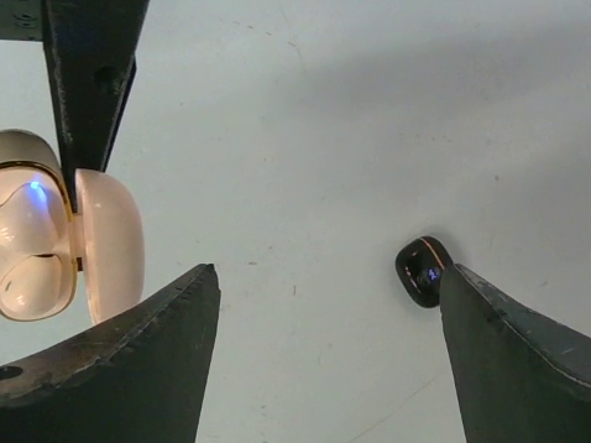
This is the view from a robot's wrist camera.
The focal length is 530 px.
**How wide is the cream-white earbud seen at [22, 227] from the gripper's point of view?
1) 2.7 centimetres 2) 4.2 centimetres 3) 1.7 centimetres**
3

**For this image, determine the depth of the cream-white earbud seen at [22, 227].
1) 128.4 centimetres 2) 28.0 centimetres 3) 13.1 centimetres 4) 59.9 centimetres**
3

